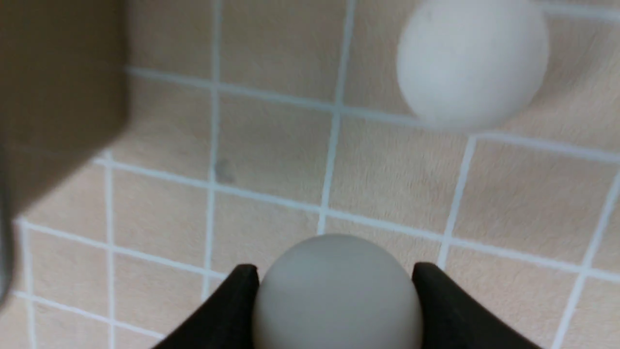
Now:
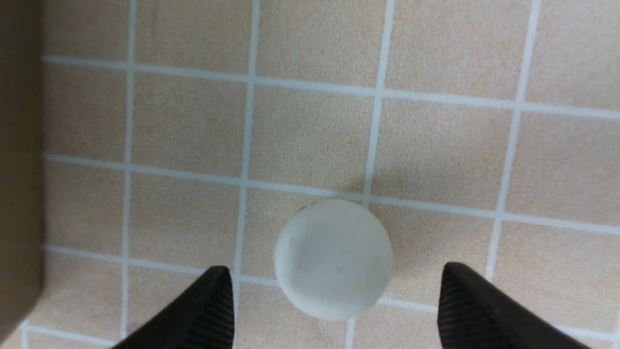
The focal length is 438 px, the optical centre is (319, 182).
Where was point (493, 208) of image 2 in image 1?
out of view
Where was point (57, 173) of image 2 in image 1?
out of view
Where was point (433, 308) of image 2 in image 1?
[571, 148]
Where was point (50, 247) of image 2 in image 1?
[133, 69]
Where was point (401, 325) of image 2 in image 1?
[528, 169]
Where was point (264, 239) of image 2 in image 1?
[373, 61]
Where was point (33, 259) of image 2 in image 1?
[119, 76]
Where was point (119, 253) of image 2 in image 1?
[208, 76]
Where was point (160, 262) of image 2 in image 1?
[253, 90]
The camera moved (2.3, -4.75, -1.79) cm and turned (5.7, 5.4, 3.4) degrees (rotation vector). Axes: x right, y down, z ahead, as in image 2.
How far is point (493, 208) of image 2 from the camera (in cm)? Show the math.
Same point in image 1: out of view, so can't triangulate
Depth ≈ 15.4 cm
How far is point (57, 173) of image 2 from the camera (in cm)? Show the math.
Same point in image 1: out of view, so can't triangulate
Depth ≈ 17.4 cm
